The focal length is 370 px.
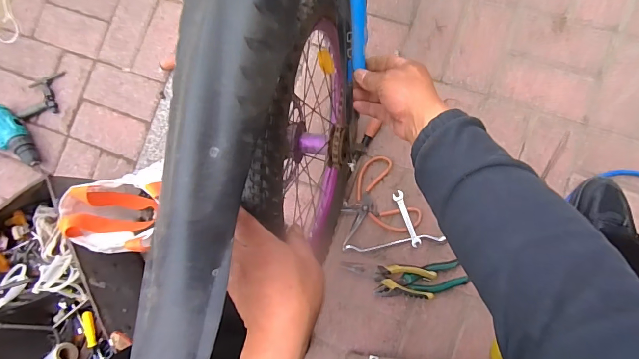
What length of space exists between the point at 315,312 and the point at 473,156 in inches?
8.31

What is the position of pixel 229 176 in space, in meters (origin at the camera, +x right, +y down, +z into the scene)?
(-0.066, -0.002, 0.272)

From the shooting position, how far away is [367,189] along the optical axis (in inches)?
30.58

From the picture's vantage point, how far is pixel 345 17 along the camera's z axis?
1.444ft

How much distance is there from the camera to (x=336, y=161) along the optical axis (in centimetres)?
54.5

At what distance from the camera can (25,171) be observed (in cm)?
87.5

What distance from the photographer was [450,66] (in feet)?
2.552

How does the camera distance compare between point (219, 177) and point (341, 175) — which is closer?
point (219, 177)

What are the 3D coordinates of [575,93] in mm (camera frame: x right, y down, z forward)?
(514, -173, 739)

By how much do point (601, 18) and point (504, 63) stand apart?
20.8 cm

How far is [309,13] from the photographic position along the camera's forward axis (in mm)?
401

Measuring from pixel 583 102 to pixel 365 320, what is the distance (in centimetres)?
62.1

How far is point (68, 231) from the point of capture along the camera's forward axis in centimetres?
65.3

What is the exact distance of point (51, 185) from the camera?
706 mm

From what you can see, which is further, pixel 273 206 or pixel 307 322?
pixel 273 206

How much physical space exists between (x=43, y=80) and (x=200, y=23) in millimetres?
871

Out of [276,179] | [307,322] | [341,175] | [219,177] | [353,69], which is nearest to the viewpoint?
[219,177]

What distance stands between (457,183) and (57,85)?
97.7 centimetres

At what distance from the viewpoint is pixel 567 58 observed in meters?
0.751

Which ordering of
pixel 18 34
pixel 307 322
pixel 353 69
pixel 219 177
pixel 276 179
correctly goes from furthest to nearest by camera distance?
pixel 18 34, pixel 353 69, pixel 276 179, pixel 307 322, pixel 219 177

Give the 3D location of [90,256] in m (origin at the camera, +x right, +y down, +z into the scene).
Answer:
(-0.433, 0.145, 0.695)

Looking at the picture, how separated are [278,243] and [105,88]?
74.9cm

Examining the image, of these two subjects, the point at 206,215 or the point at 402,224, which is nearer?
the point at 206,215
